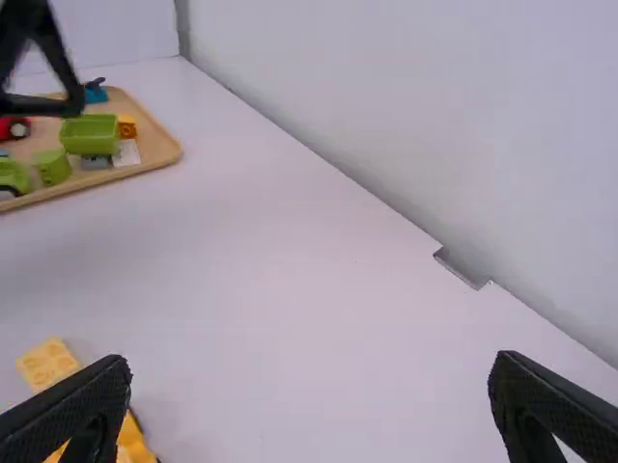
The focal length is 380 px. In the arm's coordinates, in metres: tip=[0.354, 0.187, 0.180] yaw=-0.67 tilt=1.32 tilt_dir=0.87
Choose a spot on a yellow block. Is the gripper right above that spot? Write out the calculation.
Yellow block: pixel (48, 362)
Going straight down, the gripper lands: below the picture
Offset right in the picture ≈ -0.178 m
Offset up in the picture ≈ 0.105 m
Picture right, in the arm's axes = (cos(yaw), sin(yaw)) = (cos(-0.67), sin(-0.67)) = (0.784, -0.621)
Picture up, in the arm's axes = (-sin(yaw), cos(yaw)) = (0.621, 0.784)
Move = offset right * picture right + offset up * picture up = -0.178 * (0.784, -0.621) + 0.105 * (0.621, 0.784) = (-0.074, 0.193) m
Goal = tip + move = (0.354, 0.187) + (-0.074, 0.193) = (0.280, 0.380) m
Distance to move = sqrt((-0.074)^2 + 0.193^2) = 0.207 m
Lined up (within 0.02 m)? 0.207 >= 0.02, so no
